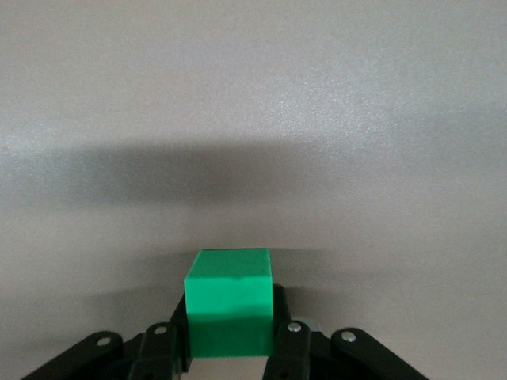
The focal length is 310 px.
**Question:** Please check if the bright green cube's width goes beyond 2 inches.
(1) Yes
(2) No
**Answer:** 2

